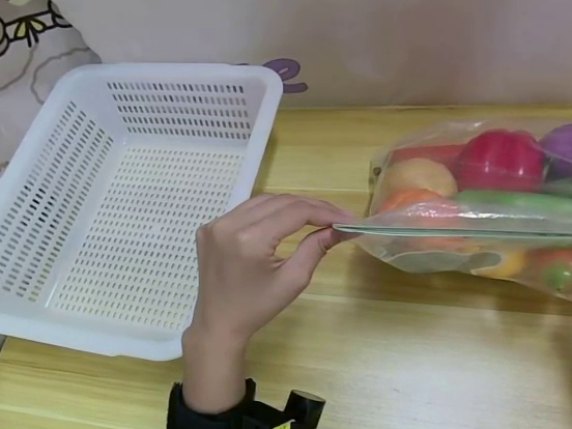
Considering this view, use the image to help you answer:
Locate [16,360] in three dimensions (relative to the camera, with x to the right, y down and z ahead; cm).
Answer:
(-29.1, 17.3, 47.8)

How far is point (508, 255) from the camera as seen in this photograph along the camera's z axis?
1.334ft

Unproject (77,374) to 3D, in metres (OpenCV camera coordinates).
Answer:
(-0.217, 0.183, 0.463)

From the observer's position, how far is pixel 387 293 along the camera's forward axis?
18.48 inches

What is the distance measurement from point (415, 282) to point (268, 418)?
23.0 centimetres

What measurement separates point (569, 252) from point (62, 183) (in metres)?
0.507

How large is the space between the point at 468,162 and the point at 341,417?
0.281 meters

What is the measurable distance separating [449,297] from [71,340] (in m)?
0.348

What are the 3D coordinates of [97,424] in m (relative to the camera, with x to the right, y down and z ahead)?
(-0.183, 0.225, 0.427)

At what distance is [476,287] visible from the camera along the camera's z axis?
1.505 feet

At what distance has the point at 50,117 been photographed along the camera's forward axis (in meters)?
0.534

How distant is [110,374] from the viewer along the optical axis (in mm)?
460

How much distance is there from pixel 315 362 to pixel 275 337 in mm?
48

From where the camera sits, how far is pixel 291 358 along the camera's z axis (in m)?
0.441

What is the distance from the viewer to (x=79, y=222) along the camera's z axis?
0.557 meters

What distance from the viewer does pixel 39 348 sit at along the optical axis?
0.482m

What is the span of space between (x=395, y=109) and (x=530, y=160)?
0.675 feet

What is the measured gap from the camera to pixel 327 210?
284 mm
